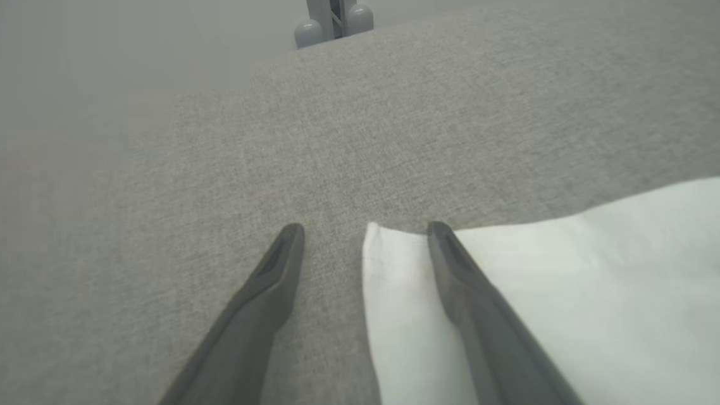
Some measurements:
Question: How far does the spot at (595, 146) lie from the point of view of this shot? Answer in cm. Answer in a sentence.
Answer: The range from the camera to the spot at (595, 146) is 11.9 cm.

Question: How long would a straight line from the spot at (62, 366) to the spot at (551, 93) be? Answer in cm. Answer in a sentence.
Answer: The Euclidean distance from the spot at (62, 366) to the spot at (551, 93) measures 20.8 cm.

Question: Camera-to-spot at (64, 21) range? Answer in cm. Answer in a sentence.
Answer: The range from the camera to the spot at (64, 21) is 33.0 cm.

